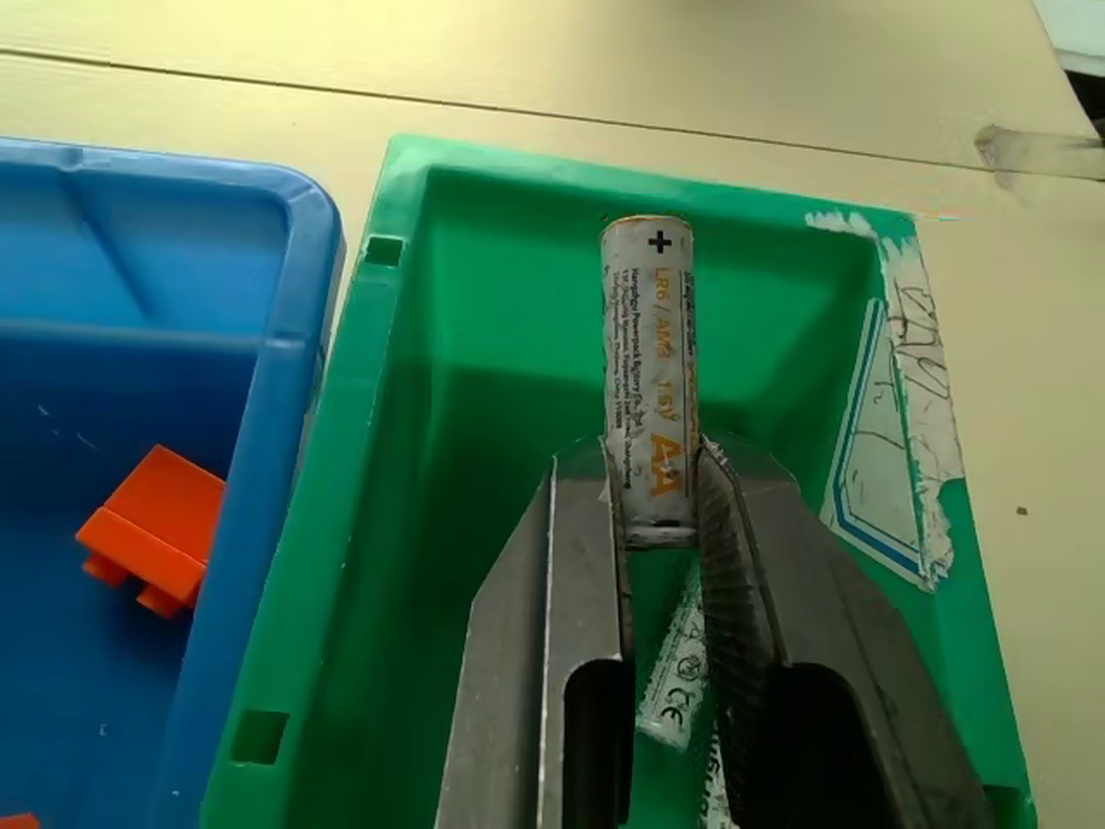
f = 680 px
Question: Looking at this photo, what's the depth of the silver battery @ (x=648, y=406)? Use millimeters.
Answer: 94

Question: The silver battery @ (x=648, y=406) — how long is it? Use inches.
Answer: 1.9

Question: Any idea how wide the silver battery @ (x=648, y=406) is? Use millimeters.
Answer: 13

